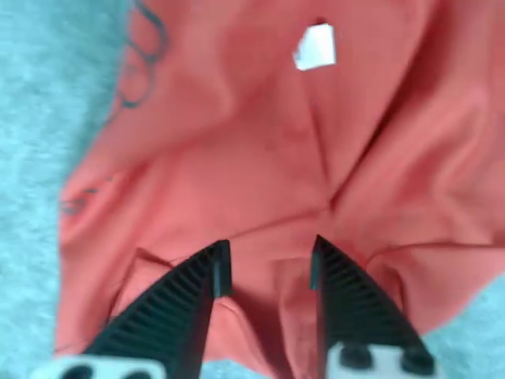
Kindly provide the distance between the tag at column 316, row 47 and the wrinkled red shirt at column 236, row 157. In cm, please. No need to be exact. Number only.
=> 6
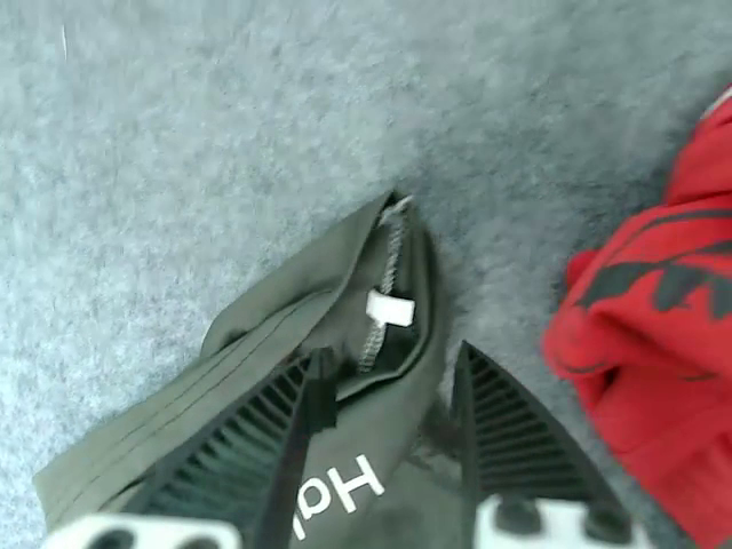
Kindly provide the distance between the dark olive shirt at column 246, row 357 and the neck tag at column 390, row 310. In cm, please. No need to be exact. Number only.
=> 6
